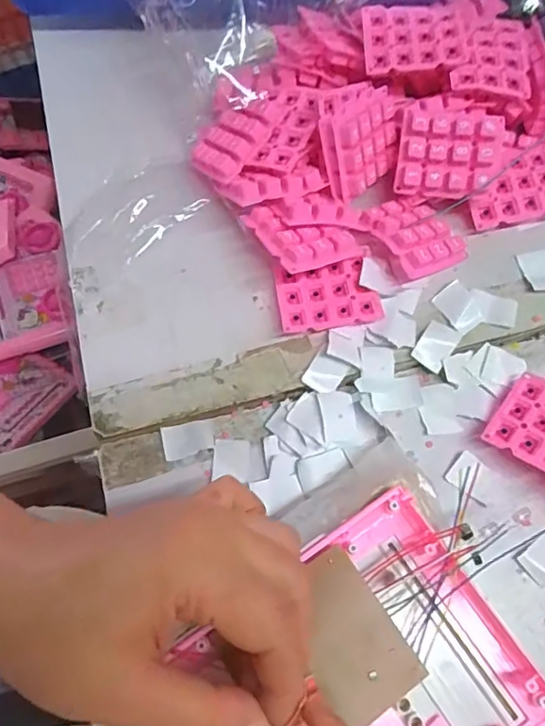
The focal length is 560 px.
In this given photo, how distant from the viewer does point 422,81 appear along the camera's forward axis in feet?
1.21

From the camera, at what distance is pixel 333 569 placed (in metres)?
0.26

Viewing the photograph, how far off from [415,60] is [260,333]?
0.19 meters

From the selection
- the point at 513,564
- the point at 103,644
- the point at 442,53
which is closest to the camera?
the point at 103,644

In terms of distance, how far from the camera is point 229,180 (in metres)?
0.34

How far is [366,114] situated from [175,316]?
0.16 metres

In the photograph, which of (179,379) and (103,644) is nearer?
(103,644)

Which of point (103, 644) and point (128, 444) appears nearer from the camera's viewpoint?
point (103, 644)

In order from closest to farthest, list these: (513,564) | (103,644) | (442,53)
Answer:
1. (103,644)
2. (513,564)
3. (442,53)

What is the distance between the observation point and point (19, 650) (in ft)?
0.62

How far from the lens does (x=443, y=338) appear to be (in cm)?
33.2

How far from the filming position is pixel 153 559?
0.18m

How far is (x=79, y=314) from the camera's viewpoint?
344 millimetres

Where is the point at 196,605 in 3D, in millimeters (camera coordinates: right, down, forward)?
(-25, 80, 185)

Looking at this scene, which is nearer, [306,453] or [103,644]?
[103,644]

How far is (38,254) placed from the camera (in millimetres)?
740

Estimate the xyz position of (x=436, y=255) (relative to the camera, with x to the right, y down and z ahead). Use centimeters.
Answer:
(9.6, -6.3, 33.0)

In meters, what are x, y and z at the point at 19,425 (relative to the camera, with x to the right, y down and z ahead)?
(-0.302, 0.075, 0.667)

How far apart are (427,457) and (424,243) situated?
12.6 cm

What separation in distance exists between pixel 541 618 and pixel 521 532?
1.69 inches

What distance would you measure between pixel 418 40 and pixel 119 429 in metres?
0.29

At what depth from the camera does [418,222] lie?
33.9cm

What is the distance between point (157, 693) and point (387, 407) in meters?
0.20
